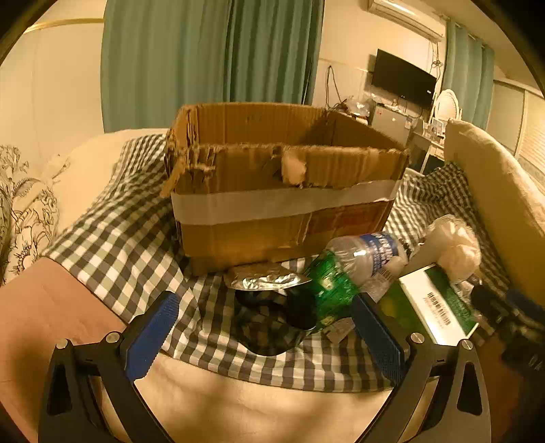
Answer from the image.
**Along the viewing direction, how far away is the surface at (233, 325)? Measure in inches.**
approx. 7 inches

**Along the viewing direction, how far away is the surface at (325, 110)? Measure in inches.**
approx. 12 inches

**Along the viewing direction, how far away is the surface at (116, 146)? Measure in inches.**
approx. 19 inches

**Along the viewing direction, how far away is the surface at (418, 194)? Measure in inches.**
approx. 16 inches

